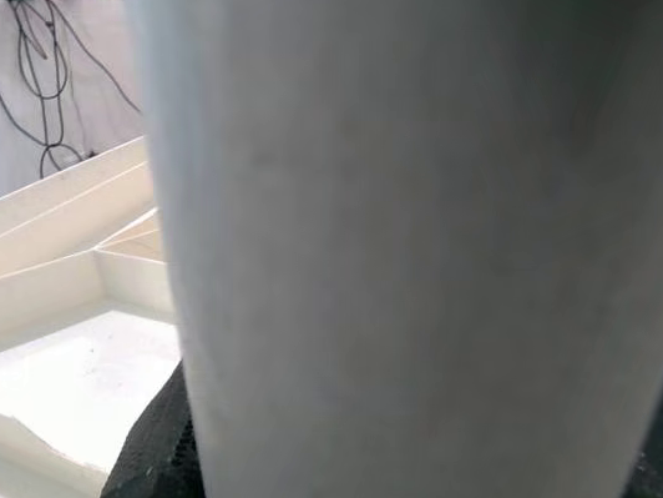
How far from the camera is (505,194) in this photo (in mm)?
43

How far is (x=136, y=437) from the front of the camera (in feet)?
0.216

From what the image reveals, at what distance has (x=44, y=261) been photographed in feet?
0.961

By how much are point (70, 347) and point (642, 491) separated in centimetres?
23.8

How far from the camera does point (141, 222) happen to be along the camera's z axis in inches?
11.64

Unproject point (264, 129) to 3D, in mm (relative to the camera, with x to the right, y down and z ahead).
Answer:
(-6, -10, 43)

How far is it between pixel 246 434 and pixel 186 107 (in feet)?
0.117

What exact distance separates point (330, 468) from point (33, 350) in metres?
0.232

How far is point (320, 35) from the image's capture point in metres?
0.040

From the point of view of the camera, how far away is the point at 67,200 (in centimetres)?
31.2

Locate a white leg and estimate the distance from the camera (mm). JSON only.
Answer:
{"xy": [439, 250], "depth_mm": 45}

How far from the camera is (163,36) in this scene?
0.044 metres

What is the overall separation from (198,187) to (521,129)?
0.029 metres

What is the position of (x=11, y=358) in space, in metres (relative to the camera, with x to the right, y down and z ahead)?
(-0.152, 0.052, 0.231)

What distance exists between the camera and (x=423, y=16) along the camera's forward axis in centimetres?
3.9
